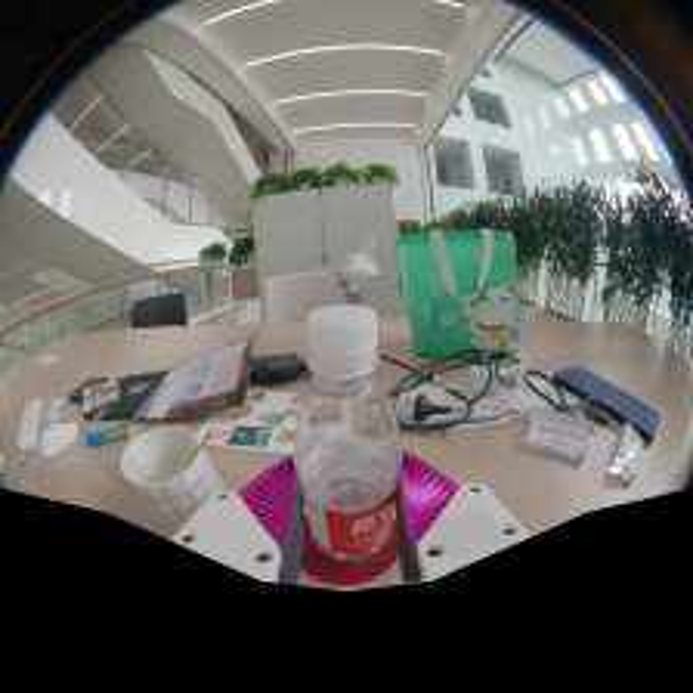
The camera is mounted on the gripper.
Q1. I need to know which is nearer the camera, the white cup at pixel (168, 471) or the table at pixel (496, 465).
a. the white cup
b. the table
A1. a.

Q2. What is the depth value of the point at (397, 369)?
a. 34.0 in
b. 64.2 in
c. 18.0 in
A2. c.

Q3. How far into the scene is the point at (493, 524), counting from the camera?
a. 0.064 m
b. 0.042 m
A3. a.

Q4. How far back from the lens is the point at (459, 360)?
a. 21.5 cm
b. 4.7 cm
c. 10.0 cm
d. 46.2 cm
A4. d.

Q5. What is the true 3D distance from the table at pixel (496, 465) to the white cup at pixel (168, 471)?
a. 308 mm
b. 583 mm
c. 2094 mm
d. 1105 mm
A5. a.

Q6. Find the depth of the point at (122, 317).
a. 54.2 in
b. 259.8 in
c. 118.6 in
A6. c.

